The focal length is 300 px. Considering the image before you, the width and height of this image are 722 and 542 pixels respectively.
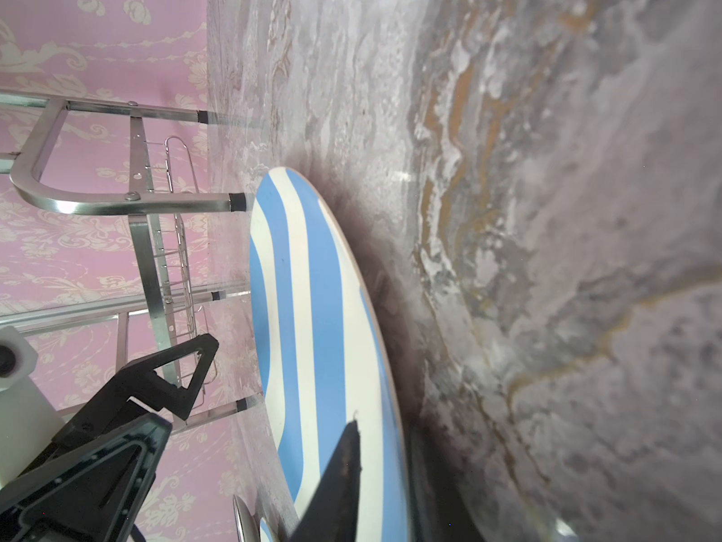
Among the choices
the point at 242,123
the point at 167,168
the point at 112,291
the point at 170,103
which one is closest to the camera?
the point at 242,123

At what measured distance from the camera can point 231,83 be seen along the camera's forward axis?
27.6cm

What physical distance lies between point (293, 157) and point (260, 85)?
0.074 meters

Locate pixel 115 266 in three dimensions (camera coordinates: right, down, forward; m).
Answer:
(-0.558, -0.011, 0.743)

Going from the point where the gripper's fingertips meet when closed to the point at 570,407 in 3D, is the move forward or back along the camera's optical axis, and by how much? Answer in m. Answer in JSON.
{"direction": "back", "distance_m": 0.041}

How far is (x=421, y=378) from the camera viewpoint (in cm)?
9.3

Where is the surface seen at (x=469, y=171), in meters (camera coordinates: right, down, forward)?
(0.025, -0.021, 0.067)

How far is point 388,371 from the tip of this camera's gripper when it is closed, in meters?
0.019

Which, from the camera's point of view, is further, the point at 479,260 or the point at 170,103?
the point at 170,103

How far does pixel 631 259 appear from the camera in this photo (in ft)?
0.142

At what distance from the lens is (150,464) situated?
0.183 meters

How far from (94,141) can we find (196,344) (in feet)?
1.288

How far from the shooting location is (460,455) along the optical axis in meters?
0.082

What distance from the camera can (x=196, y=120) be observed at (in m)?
0.436

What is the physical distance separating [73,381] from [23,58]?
2.288 ft

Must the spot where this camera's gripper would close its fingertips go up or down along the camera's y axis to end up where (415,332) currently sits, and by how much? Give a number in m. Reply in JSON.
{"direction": "up", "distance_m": 0.031}

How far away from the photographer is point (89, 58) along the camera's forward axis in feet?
1.240

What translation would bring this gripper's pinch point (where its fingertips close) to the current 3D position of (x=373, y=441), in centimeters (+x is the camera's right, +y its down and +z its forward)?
(-0.1, 1.1, 1.9)

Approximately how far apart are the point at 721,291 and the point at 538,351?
2.8cm

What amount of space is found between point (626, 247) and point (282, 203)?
147mm

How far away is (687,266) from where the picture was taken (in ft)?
0.125

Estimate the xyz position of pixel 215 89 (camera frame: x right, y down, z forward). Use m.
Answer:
(-0.164, -0.193, 0.355)

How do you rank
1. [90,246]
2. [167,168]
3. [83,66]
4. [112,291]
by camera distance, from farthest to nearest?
[112,291]
[90,246]
[167,168]
[83,66]

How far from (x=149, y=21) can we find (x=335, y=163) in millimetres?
402

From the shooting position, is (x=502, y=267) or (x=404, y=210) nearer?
(x=502, y=267)

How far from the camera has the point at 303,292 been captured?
163 mm

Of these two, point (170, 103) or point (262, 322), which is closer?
point (262, 322)
